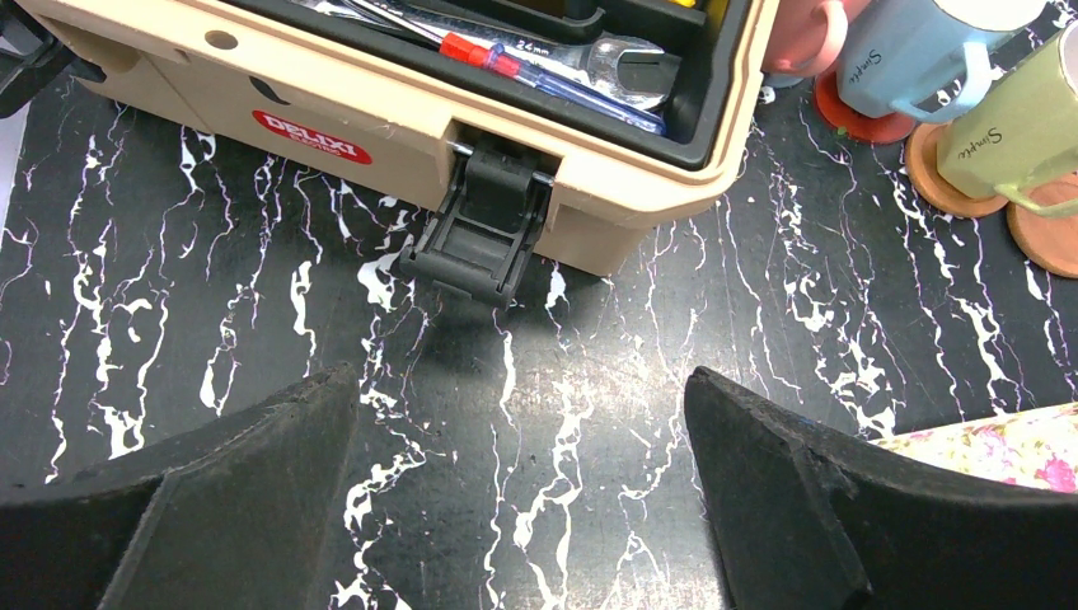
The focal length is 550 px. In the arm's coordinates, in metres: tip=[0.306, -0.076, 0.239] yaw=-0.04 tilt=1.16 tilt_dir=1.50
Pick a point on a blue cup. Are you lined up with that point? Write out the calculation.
Blue cup: at (918, 41)
Going straight down, the gripper lands at: (498, 431)
Error right in the picture ≈ 0.271 m
Error up in the picture ≈ 0.247 m
Picture right, in the arm's axes = (cos(yaw), sin(yaw)) = (cos(-0.04), sin(-0.04)) = (0.999, -0.040)
Picture up, in the arm's axes = (-sin(yaw), cos(yaw)) = (0.040, 0.999)
Move = error right * picture right + error up * picture up = 0.271 * (0.999, -0.040) + 0.247 * (0.040, 0.999) = (0.281, 0.236) m
Goal = tip + move = (0.306, -0.076) + (0.281, 0.236) = (0.587, 0.160) m
Distance to move = sqrt(0.281^2 + 0.236^2) = 0.367 m
Lined up (within 0.02 m)? 0.367 >= 0.02, so no
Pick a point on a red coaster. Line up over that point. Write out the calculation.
Red coaster: at (885, 130)
Going straight down, the gripper lands at: (498, 431)
Error right in the picture ≈ 0.310 m
Error up in the picture ≈ 0.239 m
Picture right, in the arm's axes = (cos(yaw), sin(yaw)) = (cos(-0.04), sin(-0.04)) = (0.999, -0.040)
Picture up, in the arm's axes = (-sin(yaw), cos(yaw)) = (0.040, 0.999)
Move = error right * picture right + error up * picture up = 0.310 * (0.999, -0.040) + 0.239 * (0.040, 0.999) = (0.319, 0.226) m
Goal = tip + move = (0.306, -0.076) + (0.319, 0.226) = (0.625, 0.150) m
Distance to move = sqrt(0.319^2 + 0.226^2) = 0.391 m
Lined up already (within 0.02 m)? 0.391 >= 0.02, so no
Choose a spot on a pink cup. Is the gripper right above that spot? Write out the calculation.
Pink cup: at (810, 28)
Going straight down, the gripper lands at: (498, 431)
Error right in the picture ≈ 0.207 m
Error up in the picture ≈ 0.264 m
Picture right, in the arm's axes = (cos(yaw), sin(yaw)) = (cos(-0.04), sin(-0.04)) = (0.999, -0.040)
Picture up, in the arm's axes = (-sin(yaw), cos(yaw)) = (0.040, 0.999)
Move = error right * picture right + error up * picture up = 0.207 * (0.999, -0.040) + 0.264 * (0.040, 0.999) = (0.217, 0.255) m
Goal = tip + move = (0.306, -0.076) + (0.217, 0.255) = (0.523, 0.179) m
Distance to move = sqrt(0.217^2 + 0.255^2) = 0.335 m
Lined up (within 0.02 m)? 0.335 >= 0.02, so no
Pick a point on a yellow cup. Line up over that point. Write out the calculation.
Yellow cup: at (1008, 146)
Going straight down, the gripper lands at: (498, 431)
Error right in the picture ≈ 0.341 m
Error up in the picture ≈ 0.185 m
Picture right, in the arm's axes = (cos(yaw), sin(yaw)) = (cos(-0.04), sin(-0.04)) = (0.999, -0.040)
Picture up, in the arm's axes = (-sin(yaw), cos(yaw)) = (0.040, 0.999)
Move = error right * picture right + error up * picture up = 0.341 * (0.999, -0.040) + 0.185 * (0.040, 0.999) = (0.348, 0.171) m
Goal = tip + move = (0.306, -0.076) + (0.348, 0.171) = (0.654, 0.095) m
Distance to move = sqrt(0.348^2 + 0.171^2) = 0.388 m
Lined up already (within 0.02 m)? 0.388 >= 0.02, so no
